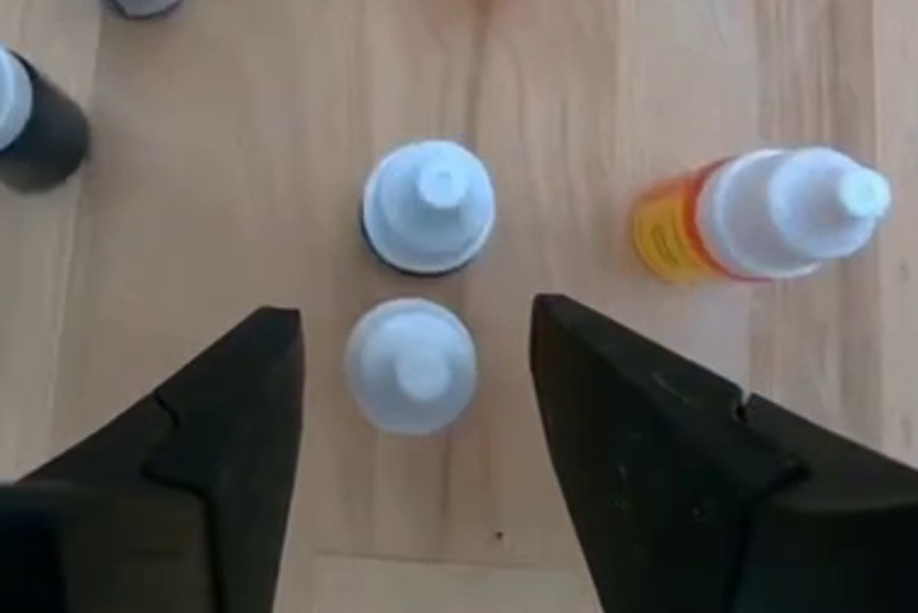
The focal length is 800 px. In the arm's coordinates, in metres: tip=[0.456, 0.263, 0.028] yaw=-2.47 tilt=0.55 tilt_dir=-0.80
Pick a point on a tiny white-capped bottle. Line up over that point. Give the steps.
Tiny white-capped bottle: at (775, 211)
Going straight down, the gripper lands at: (414, 327)
Offset right in the picture ≈ 0.043 m
Offset up in the picture ≈ 0.013 m
Picture right, in the arm's axes = (cos(yaw), sin(yaw)) = (cos(-2.47), sin(-2.47)) = (-0.783, -0.622)
Picture up, in the arm's axes = (-sin(yaw), cos(yaw)) = (0.622, -0.783)
Move = offset right × picture right + offset up × picture up = 0.043 × (-0.783, -0.622) + 0.013 × (0.622, -0.783) = (-0.026, -0.037) m
Goal = tip + move = (0.456, 0.263) + (-0.026, -0.037) = (0.430, 0.226) m
Length of the move = √((-0.026)² + (-0.037)²) = 0.045 m
Lined up before moving (within 0.02 m)? 0.045 ≥ 0.02, so no
